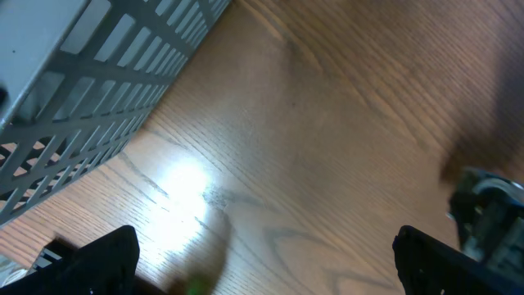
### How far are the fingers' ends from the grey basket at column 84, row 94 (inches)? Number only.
4.9

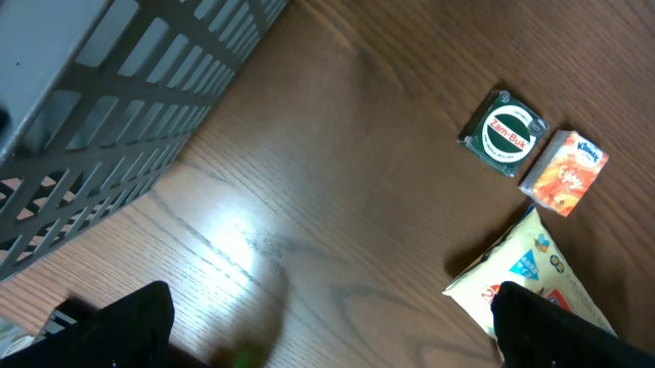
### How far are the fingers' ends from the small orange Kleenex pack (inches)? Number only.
13.0

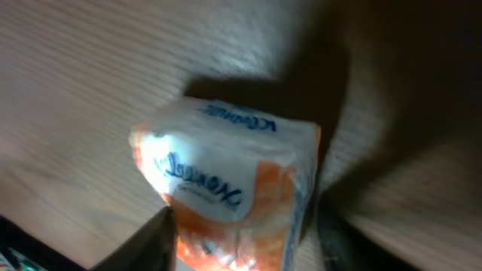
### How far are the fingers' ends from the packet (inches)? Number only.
1.7

